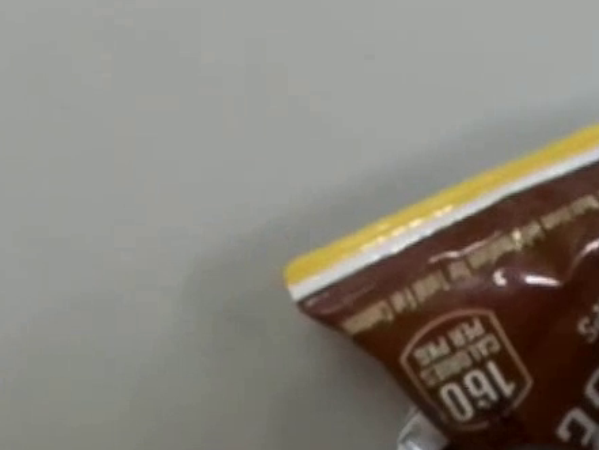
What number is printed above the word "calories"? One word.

160

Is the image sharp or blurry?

The image is somewhat blurry, with the small print hard to read.

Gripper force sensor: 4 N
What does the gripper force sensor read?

The gripper force sensor reads 4 N.

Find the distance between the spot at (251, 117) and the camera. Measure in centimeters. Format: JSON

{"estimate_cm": 18.2}

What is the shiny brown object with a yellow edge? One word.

Packet

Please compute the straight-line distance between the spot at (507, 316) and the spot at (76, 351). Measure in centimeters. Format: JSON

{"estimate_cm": 8.0}

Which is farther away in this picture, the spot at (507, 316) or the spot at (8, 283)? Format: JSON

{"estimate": "spot at (8, 283)"}

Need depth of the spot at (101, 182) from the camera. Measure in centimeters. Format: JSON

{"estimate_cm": 18.4}

